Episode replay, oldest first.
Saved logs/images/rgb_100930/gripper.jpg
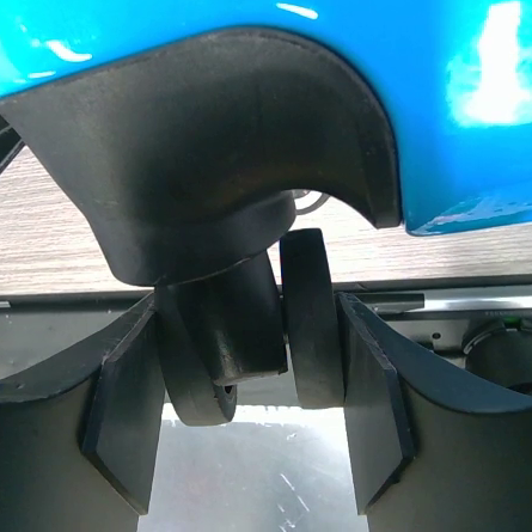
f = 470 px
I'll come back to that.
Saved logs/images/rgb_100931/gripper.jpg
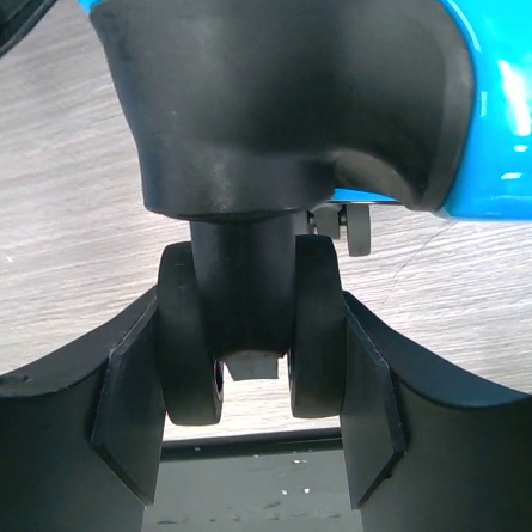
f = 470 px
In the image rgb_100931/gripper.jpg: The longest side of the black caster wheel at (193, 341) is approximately 2 inches.
